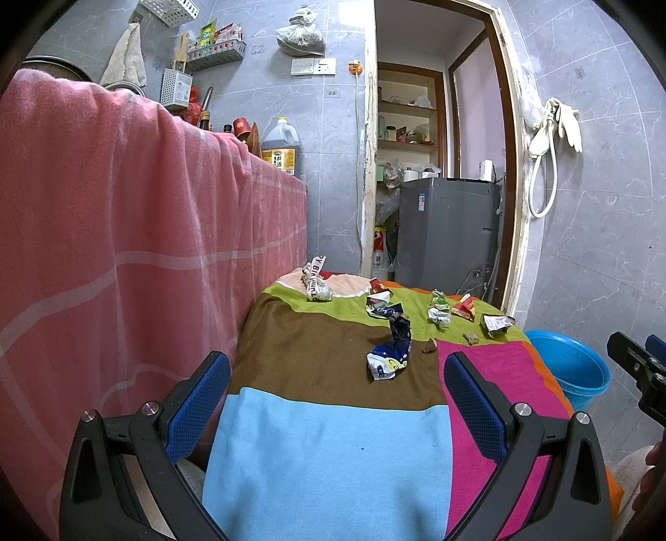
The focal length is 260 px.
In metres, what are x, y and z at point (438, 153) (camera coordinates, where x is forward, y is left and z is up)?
(1.933, -0.916, 1.129)

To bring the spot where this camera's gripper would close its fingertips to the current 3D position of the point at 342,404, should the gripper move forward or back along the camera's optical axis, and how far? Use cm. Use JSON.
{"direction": "forward", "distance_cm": 9.1}

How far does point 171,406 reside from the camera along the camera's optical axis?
6.6 centimetres

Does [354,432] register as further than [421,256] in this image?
No

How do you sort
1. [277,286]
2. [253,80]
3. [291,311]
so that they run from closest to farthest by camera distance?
1. [291,311]
2. [277,286]
3. [253,80]

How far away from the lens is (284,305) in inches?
13.59

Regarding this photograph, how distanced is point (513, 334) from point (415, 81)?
8.144 ft

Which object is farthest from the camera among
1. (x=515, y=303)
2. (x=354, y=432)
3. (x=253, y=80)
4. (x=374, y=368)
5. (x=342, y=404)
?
(x=515, y=303)

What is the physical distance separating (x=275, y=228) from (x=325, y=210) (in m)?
0.485

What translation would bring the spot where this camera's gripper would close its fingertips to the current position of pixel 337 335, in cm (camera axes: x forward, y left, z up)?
(18.9, -0.4, -3.5)

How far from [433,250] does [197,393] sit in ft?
4.492

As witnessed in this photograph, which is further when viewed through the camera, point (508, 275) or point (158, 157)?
point (508, 275)

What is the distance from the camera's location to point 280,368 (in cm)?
25.3

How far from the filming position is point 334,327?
33.5cm

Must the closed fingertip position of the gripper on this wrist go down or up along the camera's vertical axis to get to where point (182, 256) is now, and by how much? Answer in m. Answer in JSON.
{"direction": "up", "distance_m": 0.053}

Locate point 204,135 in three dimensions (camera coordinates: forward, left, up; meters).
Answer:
(0.172, 0.111, 0.124)

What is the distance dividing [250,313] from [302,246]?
469 mm

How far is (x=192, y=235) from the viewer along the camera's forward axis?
16.9 centimetres

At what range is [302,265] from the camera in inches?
30.38

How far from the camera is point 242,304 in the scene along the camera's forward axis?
0.315 m

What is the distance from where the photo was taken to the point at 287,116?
791 millimetres

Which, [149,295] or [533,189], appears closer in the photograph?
[149,295]

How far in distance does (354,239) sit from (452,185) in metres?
0.719

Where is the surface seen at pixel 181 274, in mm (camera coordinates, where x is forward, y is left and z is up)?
(165, 113, 4)

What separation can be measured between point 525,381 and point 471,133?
6.379 feet

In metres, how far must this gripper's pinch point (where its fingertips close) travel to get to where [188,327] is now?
0.124

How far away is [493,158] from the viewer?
1256 mm
